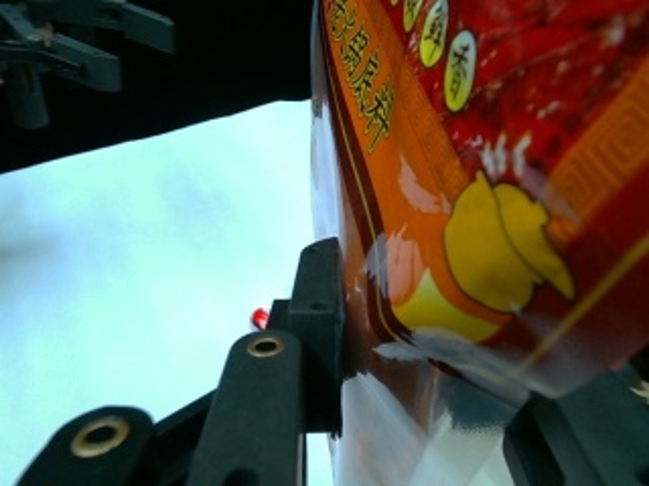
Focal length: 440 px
**What is the depth separation between the spot at pixel (x=153, y=322) and the spot at pixel (x=209, y=140), the farther of the two? Use inches. Roughly is fine.**
8 inches.

**I want to know how far the spot at pixel (x=317, y=363) is from the camera. Use inches. Roughly is fine.**
3 inches.

**I want the depth gap: how far behind the orange packet at (x=546, y=173) is the spot at pixel (x=108, y=278)? Use inches. Roughly is fine.**
16 inches.

